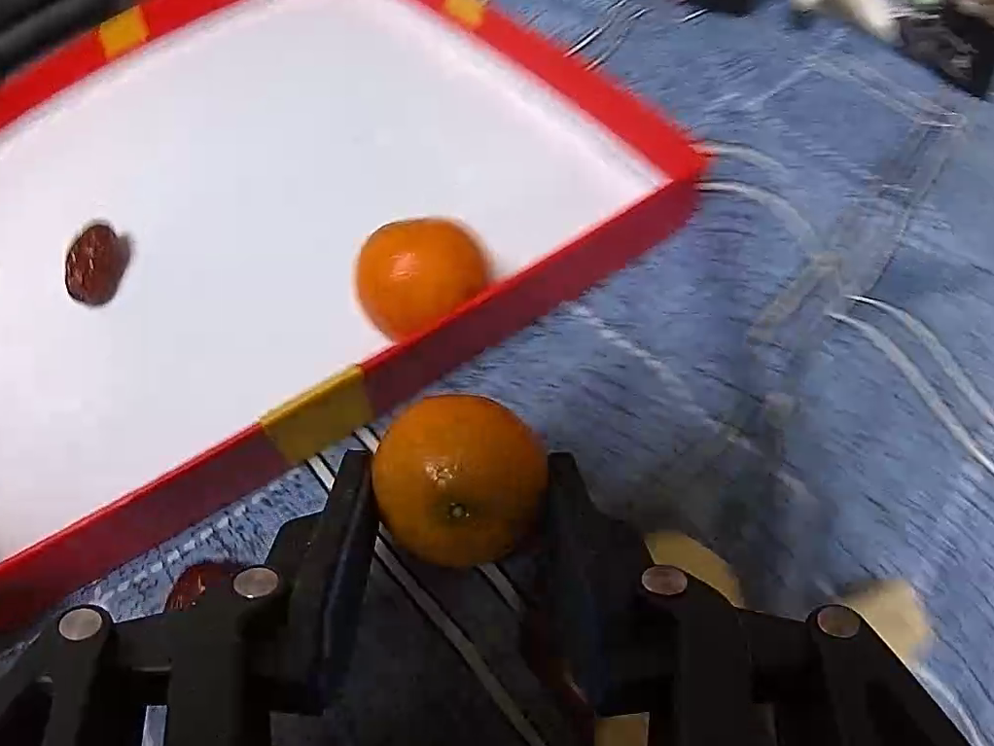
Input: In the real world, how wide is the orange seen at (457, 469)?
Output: It measures about 3.0 cm.
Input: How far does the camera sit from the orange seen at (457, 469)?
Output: 9.3 cm or so.
